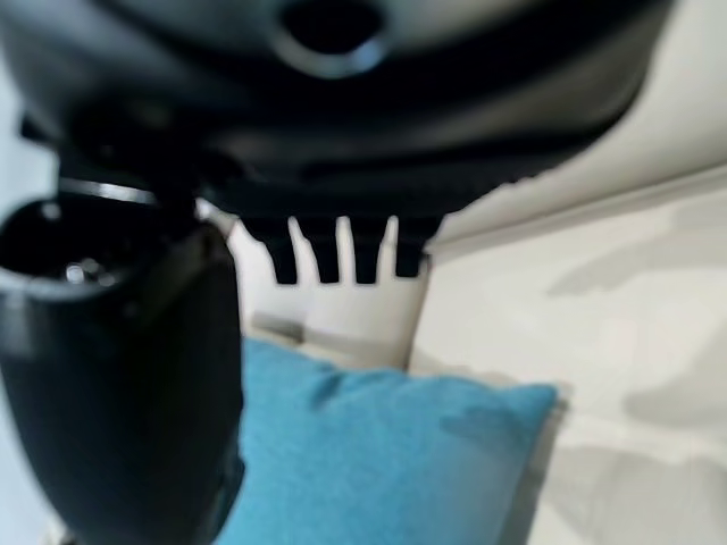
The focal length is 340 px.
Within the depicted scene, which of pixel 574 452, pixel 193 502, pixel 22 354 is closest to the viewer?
pixel 22 354

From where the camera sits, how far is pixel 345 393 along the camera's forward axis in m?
0.317

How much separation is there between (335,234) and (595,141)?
0.247ft

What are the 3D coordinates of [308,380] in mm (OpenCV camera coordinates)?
(-54, 96, 341)

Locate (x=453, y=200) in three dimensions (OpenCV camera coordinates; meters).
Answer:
(0.022, -0.020, 0.082)

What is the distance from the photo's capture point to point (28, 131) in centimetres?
5.8

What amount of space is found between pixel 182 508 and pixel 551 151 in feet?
0.341

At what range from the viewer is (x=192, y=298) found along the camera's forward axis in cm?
6.1

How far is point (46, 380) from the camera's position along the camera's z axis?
0.054 metres

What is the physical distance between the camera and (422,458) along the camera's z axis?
0.846ft

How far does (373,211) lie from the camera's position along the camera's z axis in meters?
0.083

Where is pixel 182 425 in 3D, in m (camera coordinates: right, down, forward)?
(-0.034, 0.027, 0.065)

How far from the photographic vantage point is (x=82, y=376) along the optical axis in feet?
0.177

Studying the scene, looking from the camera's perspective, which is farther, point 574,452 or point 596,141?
point 574,452

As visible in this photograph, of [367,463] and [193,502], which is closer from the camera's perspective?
[193,502]

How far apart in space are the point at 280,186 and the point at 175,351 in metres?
0.035

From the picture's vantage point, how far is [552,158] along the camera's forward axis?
0.224 ft

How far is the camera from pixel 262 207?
0.076m

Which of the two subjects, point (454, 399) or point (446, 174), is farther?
point (454, 399)

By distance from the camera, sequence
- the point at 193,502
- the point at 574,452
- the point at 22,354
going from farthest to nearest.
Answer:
the point at 574,452 → the point at 193,502 → the point at 22,354

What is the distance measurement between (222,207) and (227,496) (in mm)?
70

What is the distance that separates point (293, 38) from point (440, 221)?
7.0cm

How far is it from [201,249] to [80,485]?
0.161 ft
